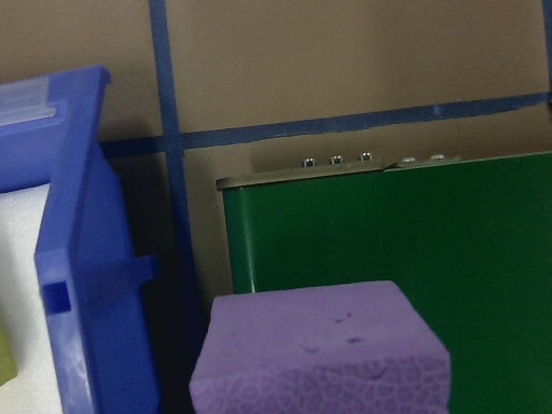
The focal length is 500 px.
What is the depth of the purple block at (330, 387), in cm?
11.4
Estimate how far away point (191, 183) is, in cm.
31.3
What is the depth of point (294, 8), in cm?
31.1
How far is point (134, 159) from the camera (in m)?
0.311
